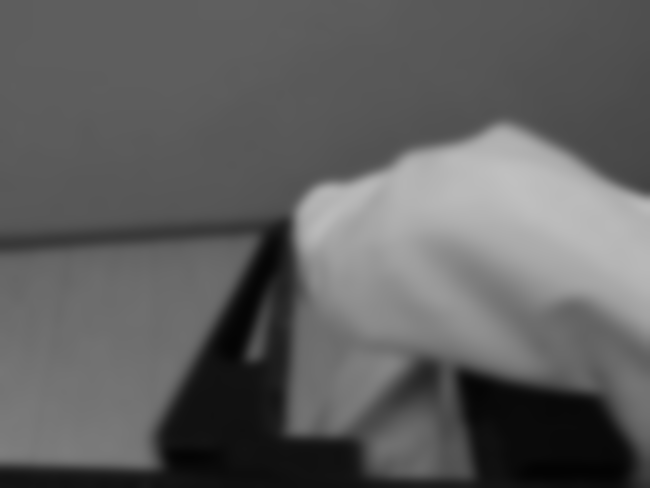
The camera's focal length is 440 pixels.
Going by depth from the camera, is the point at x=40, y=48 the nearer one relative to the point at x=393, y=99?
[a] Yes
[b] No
[a] Yes
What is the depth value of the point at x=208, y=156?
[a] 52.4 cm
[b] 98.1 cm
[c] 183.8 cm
[b] 98.1 cm
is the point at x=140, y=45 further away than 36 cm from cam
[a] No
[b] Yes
[b] Yes
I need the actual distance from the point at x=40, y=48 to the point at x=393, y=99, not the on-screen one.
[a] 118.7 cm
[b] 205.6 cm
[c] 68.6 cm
[c] 68.6 cm
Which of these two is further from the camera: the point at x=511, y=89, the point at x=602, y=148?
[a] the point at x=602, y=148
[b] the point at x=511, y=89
[a] the point at x=602, y=148
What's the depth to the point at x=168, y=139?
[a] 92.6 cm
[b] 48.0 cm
[a] 92.6 cm
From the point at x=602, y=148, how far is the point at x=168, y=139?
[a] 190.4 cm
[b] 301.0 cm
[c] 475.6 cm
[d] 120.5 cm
[d] 120.5 cm
